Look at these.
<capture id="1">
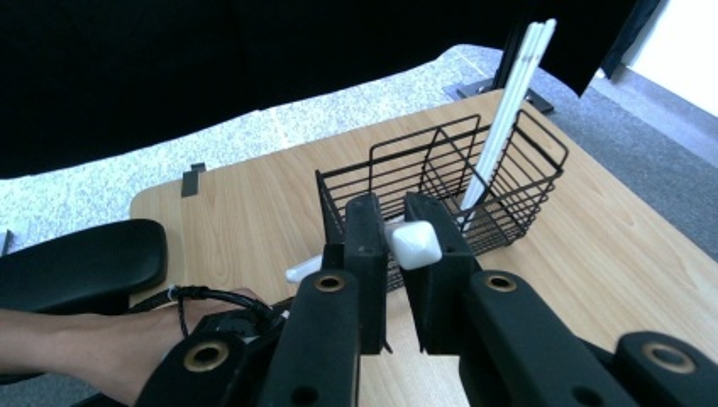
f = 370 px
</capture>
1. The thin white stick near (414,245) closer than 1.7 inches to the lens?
No.
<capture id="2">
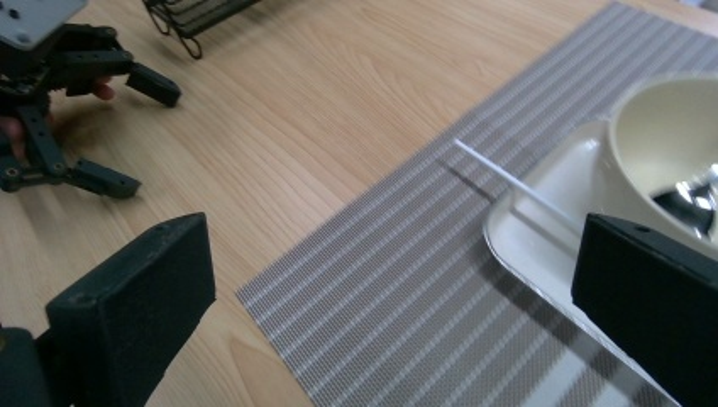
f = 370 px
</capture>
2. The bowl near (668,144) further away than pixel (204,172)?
No.
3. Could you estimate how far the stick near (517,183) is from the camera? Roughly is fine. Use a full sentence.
From the lens, the stick near (517,183) is about 9 inches away.
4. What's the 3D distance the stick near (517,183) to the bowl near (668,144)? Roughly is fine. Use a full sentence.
In the real scene, the stick near (517,183) and the bowl near (668,144) are separated by 4 inches, point to point.
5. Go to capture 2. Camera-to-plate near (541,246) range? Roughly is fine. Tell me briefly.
The depth at the plate near (541,246) is 9 inches.
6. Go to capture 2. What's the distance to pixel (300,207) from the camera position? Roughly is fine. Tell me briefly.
From the lens, pixel (300,207) is about 10 inches away.
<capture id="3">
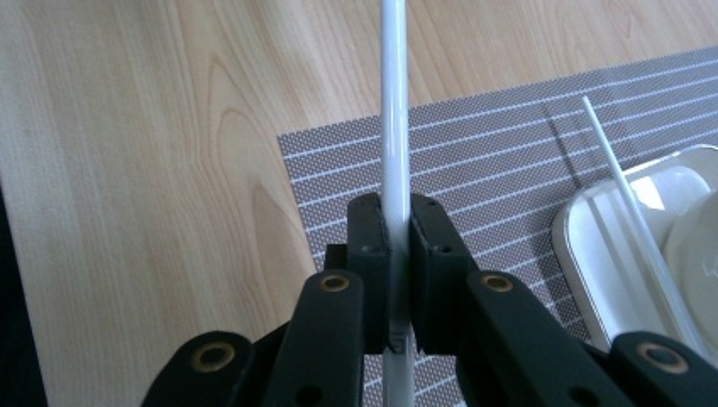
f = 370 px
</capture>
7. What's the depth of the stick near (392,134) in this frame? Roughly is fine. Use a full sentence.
The camera sees the stick near (392,134) at a depth of 4 inches.
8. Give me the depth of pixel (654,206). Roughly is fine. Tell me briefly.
Pixel (654,206) lies at roughly 9 inches from the camera.
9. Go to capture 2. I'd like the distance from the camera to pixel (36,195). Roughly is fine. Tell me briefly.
Measured from the camera, pixel (36,195) is 11 inches away.
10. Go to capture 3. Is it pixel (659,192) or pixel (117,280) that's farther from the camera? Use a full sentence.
Seen from the camera, of pixel (659,192) and pixel (117,280) the further one is pixel (659,192).
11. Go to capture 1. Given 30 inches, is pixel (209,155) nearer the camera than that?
No.
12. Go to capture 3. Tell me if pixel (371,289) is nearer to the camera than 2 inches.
No.
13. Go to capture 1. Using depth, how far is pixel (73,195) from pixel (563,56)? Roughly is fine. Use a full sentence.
A string stretched from pixel (73,195) to pixel (563,56) would measure 73 inches.
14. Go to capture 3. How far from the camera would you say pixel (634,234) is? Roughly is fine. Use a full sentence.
Judging by eye, pixel (634,234) is 9 inches from the camera.
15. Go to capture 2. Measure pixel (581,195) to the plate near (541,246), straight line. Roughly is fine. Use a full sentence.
In the real scene, pixel (581,195) and the plate near (541,246) are separated by 2 inches, point to point.
